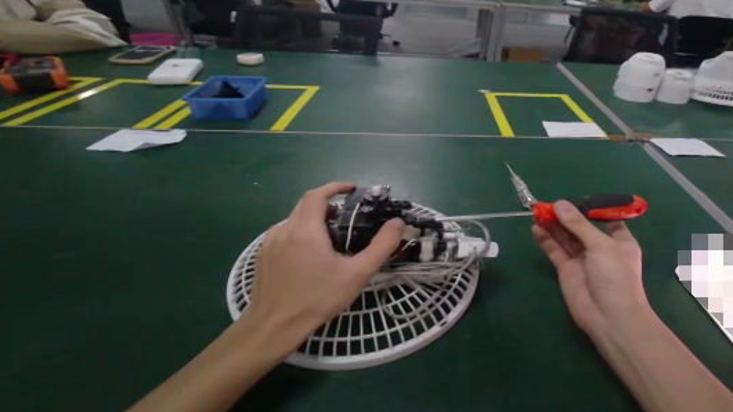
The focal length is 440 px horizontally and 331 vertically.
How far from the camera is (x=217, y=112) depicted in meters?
0.786

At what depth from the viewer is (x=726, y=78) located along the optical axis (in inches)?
30.82

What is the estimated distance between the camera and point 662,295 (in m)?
0.391

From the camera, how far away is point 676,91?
0.822m

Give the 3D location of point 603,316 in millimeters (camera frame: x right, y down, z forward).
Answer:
(170, 107, 310)

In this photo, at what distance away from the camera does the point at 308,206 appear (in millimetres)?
371

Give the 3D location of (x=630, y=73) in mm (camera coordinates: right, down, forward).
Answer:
(584, -387, 824)

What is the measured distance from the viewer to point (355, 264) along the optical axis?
0.352m

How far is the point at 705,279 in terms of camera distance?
14.62 inches

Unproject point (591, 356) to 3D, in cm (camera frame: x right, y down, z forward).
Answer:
(17.9, 16.0, 35.4)

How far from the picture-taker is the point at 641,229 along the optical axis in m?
0.472

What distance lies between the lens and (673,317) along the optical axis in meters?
0.374
